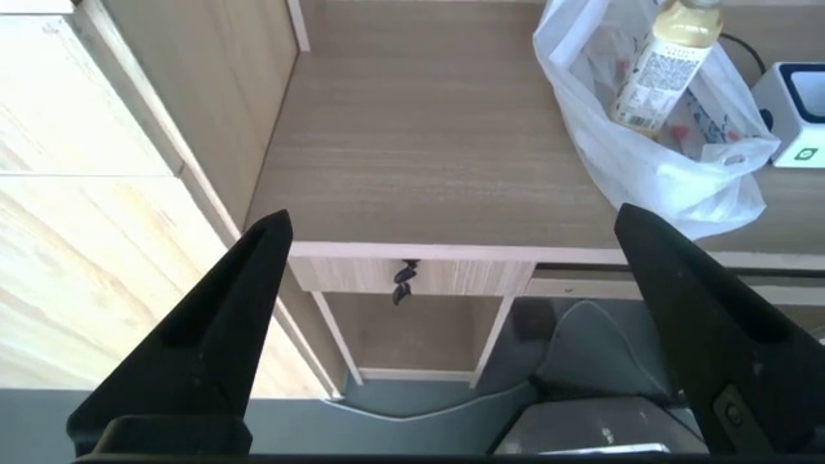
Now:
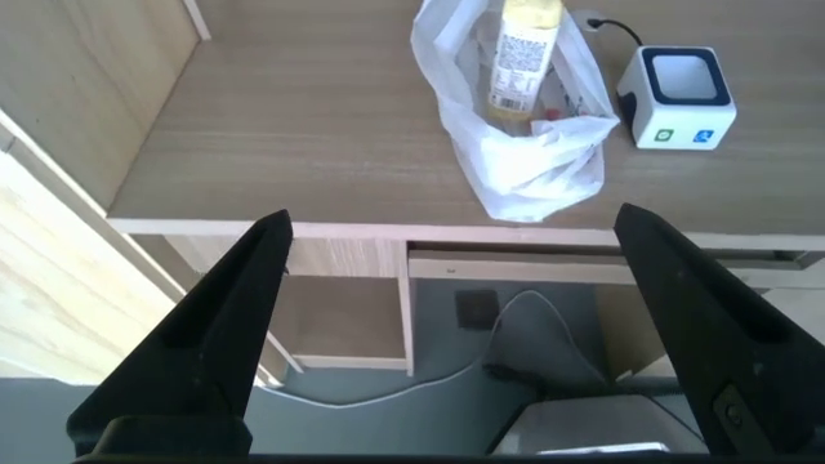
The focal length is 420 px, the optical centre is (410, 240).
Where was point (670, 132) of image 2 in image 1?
[814, 150]
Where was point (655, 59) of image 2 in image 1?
[793, 76]
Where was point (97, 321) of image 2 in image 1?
hidden
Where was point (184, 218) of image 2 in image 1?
[322, 240]
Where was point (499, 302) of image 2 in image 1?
[556, 313]
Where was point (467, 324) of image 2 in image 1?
[523, 335]
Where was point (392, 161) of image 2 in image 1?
[523, 180]
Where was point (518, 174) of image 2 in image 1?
[690, 199]
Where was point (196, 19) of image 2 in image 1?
[299, 32]
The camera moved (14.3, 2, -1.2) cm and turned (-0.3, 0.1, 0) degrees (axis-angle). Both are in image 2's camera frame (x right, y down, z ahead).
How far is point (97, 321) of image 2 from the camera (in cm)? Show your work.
In image 1: hidden, so can't triangulate
Depth by eye ≈ 64.5 cm
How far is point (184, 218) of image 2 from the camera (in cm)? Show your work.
In image 1: (322, 240)
Lens distortion: small
With the camera's turn undone = (322, 240) rotated by (0.3, -0.1, 0) degrees = (321, 238)
Disparity in x = 321 − 184 = 137 px
Pixels from centre = 321 − 410 = -89 px
Depth = (focal length × move right − pixels from centre × move ahead) / disparity = (420 × 14.3 − (-89) × (-1.2)) / 137 = (6006 − 106.8) / 137 = 5899.2 / 137 = 43.1 cm
